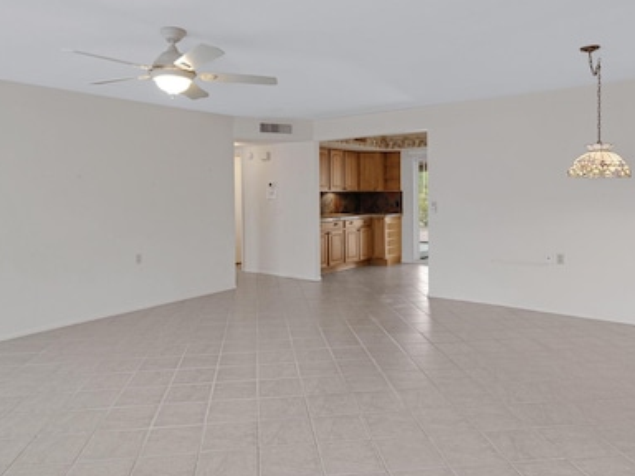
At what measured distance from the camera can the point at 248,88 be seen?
15.2ft

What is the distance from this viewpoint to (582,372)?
3652mm

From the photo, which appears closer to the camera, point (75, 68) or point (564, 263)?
point (75, 68)

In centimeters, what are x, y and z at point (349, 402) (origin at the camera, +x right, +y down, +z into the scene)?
(20, 105, 315)

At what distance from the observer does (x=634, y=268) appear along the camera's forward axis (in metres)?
4.81

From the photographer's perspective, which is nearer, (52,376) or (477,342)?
(52,376)

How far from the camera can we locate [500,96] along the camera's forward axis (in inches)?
211

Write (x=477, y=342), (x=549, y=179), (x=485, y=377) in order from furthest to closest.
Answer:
(x=549, y=179) > (x=477, y=342) > (x=485, y=377)

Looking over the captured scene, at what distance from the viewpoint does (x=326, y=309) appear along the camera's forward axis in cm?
557

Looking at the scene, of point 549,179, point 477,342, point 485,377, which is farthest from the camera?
point 549,179

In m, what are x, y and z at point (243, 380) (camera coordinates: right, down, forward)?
(-0.54, 1.02, 3.51)

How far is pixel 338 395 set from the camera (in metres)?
3.25

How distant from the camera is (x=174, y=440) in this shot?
2.69 m

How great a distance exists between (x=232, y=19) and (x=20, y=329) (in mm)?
3686

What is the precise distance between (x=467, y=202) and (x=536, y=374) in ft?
8.55

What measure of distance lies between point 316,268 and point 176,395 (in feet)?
13.8

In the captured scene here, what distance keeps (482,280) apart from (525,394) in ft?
8.59

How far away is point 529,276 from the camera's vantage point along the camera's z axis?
5.42 metres

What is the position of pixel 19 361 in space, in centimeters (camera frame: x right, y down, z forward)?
(-245, 100, 391)

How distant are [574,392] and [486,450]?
3.60 feet

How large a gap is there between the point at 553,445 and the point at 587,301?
9.67 feet

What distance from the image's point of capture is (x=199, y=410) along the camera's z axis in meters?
3.05

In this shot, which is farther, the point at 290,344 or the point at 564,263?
the point at 564,263
